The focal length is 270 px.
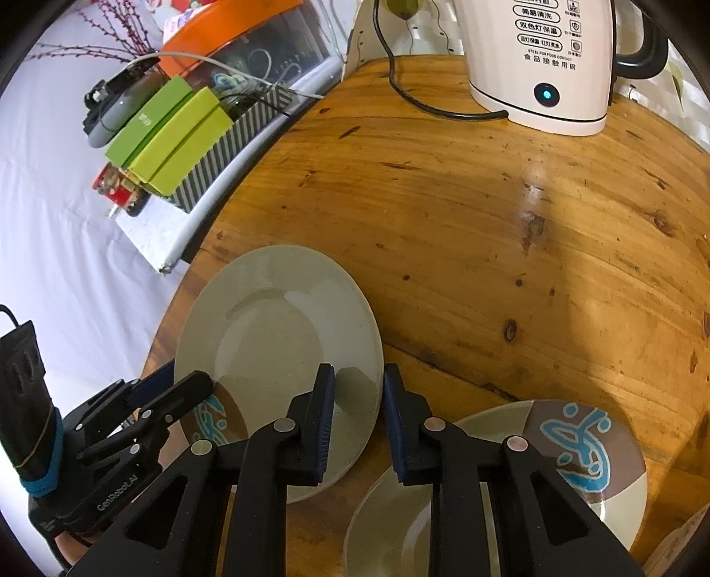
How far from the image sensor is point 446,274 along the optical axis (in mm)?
140

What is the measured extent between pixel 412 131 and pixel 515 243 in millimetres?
132

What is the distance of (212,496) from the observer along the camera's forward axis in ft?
0.17

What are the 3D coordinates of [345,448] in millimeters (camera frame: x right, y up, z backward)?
(-4, -67, -111)

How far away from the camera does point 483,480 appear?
61 millimetres

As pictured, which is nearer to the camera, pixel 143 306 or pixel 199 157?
pixel 199 157

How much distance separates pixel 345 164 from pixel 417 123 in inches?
2.97

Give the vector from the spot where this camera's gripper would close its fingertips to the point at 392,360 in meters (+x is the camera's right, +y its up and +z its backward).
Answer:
(0.018, 0.007, -0.005)

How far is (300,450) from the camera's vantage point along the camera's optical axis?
6.9 centimetres

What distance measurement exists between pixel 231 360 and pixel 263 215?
0.415 ft

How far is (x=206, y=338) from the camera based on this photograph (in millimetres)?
164

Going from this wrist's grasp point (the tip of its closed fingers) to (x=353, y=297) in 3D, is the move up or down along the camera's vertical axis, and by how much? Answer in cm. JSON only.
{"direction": "up", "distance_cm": 3.8}

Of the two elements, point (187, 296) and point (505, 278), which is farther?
point (187, 296)

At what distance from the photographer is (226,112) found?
287 millimetres

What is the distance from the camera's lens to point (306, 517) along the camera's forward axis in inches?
4.58

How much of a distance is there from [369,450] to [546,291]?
0.12m

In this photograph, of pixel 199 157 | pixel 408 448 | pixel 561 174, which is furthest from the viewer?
pixel 199 157

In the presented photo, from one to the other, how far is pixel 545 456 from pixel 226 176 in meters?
0.40

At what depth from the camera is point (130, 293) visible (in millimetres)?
779

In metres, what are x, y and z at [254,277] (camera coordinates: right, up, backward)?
(-0.062, 0.015, -0.162)

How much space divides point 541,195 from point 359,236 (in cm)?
12.4

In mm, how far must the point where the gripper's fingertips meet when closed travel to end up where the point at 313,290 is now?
50

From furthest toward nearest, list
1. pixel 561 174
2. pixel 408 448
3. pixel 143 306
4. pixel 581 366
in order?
1. pixel 143 306
2. pixel 561 174
3. pixel 581 366
4. pixel 408 448

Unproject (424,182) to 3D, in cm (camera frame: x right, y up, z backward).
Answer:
(4.7, 8.0, -16.7)

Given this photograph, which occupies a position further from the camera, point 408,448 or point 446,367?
point 446,367

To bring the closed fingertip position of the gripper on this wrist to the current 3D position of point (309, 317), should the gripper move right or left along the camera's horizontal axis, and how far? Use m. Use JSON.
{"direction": "left", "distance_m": 0.025}

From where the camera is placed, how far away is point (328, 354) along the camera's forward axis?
0.438ft
